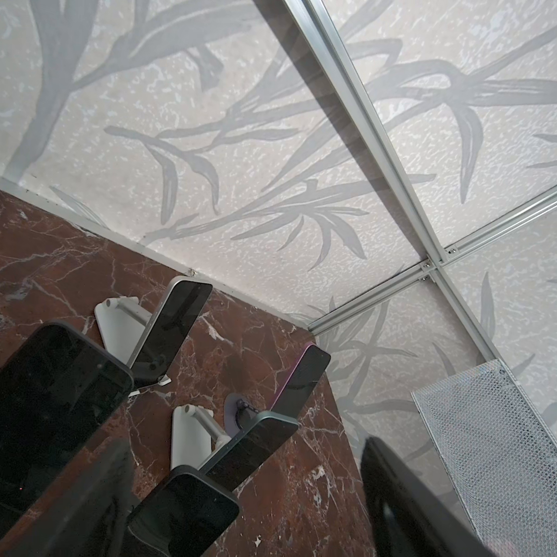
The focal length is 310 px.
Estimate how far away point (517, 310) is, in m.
0.690
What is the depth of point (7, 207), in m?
0.384
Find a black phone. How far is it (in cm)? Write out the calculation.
Pixel: (170, 326)
Endpoints: (136, 387), (194, 280)
Apparent span = √((194 - 136)² + (387 - 280)²) = 122 px
Real span ≈ 14.2 cm
Distance from the camera = focal length × real span / apparent span = 310 × 14.2 / 122 = 36.1 cm
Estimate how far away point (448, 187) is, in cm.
63.1
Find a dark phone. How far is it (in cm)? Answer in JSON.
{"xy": [188, 509], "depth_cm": 24.1}
